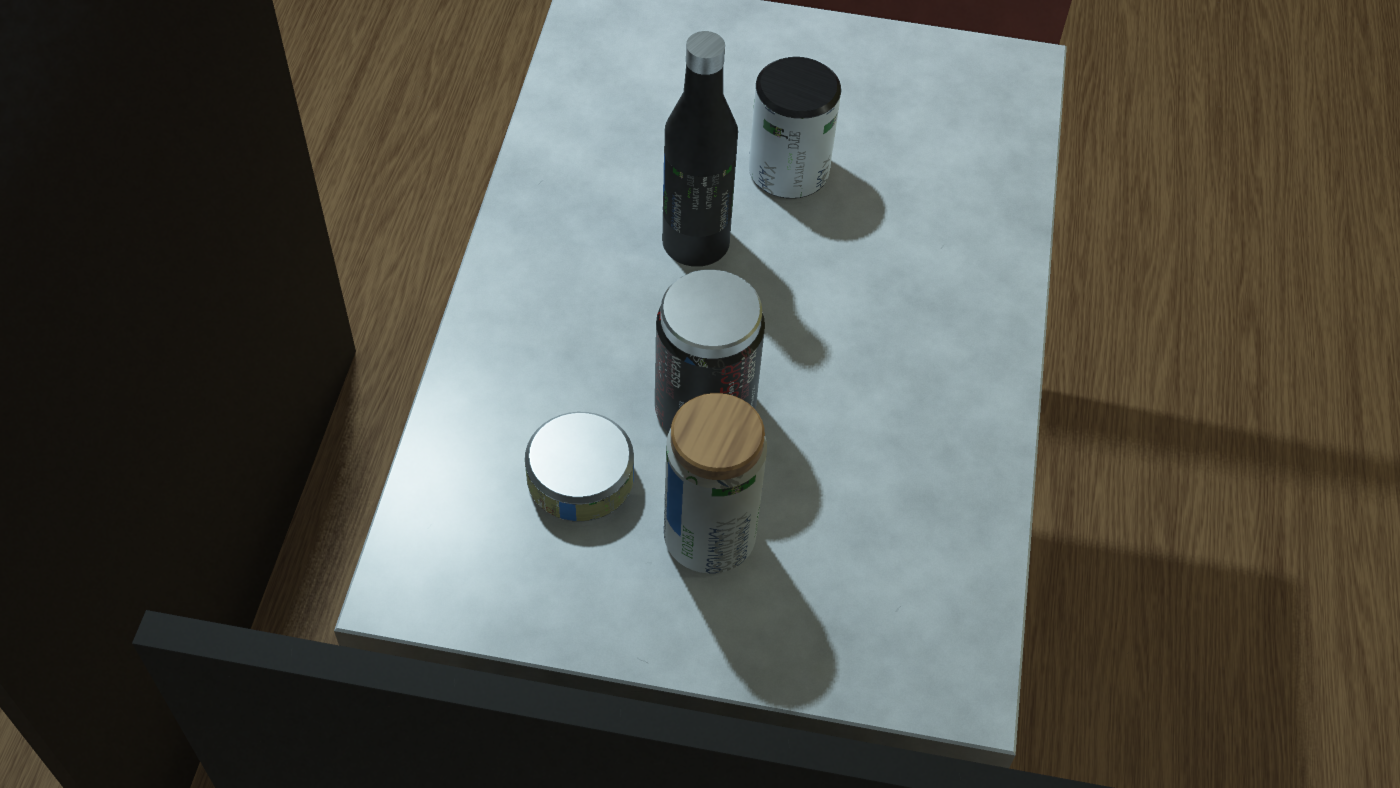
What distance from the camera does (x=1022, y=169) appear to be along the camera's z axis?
1.485 meters

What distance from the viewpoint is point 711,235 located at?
1.375 metres

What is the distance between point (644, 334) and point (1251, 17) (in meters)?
1.781

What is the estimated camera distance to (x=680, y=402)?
1.251 meters

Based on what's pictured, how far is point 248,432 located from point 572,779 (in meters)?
1.107

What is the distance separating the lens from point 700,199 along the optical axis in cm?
133.3

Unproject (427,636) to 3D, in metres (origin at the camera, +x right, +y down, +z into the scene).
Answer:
(-0.202, 0.180, 1.194)

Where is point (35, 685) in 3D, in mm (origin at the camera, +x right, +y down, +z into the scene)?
(-600, 263, 1454)

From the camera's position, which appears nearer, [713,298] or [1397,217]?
[713,298]

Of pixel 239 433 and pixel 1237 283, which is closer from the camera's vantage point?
pixel 239 433

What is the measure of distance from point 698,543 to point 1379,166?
5.856 feet

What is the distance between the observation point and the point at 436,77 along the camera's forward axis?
2580 millimetres

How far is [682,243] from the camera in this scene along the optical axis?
1384mm

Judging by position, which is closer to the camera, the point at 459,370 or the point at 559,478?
the point at 559,478

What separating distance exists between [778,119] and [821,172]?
0.276ft

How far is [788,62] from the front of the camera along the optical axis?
4.585 feet

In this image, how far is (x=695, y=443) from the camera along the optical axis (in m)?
1.122
